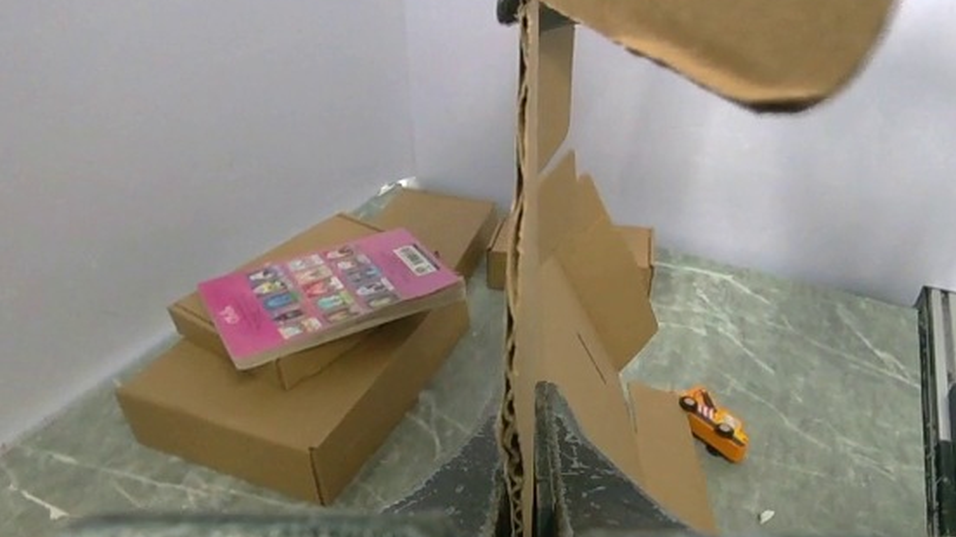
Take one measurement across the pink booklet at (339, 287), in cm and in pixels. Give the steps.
Physical size ~ 19.5 cm
Edge pixels: (217, 327), (435, 257)
Size in pixels = sqrt((435 - 217)**2 + (327 - 257)**2) = 229 px
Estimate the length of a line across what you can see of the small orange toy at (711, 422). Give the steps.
Physical size ~ 7.4 cm
Edge pixels: (682, 393), (743, 454)
Size in pixels = sqrt((743 - 682)**2 + (454 - 393)**2) = 86 px
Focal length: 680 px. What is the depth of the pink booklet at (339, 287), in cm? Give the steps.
Depth = focal length * physical size / size in pixels = 680 * 19.5 / 229 = 57.9 cm
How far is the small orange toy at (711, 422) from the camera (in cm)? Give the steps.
Depth = focal length * physical size / size in pixels = 680 * 7.4 / 86 = 58.5 cm
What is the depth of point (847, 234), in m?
0.816
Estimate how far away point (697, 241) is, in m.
0.900
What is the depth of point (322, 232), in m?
0.678
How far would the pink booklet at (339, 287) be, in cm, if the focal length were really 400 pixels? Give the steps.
Depth = focal length * physical size / size in pixels = 400 * 19.5 / 229 = 34.1 cm
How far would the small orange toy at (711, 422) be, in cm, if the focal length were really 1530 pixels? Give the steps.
Depth = focal length * physical size / size in pixels = 1530 * 7.4 / 86 = 131.7 cm
